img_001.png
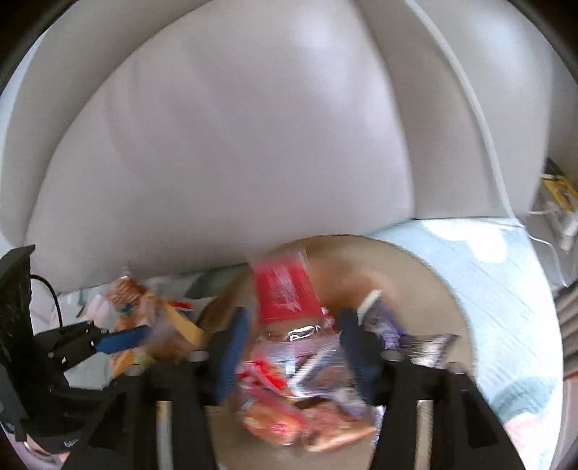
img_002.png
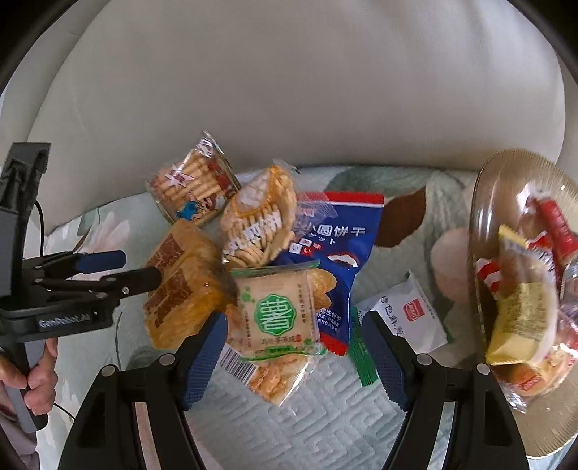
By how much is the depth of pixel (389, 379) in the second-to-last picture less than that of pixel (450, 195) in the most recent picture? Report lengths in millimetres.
125 millimetres
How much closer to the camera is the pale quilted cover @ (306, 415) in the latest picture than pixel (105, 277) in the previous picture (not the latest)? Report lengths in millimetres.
278 millimetres
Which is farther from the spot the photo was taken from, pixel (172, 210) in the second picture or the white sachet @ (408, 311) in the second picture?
Pixel (172, 210) in the second picture
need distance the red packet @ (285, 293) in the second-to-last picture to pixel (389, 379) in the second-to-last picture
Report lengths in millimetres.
76 millimetres
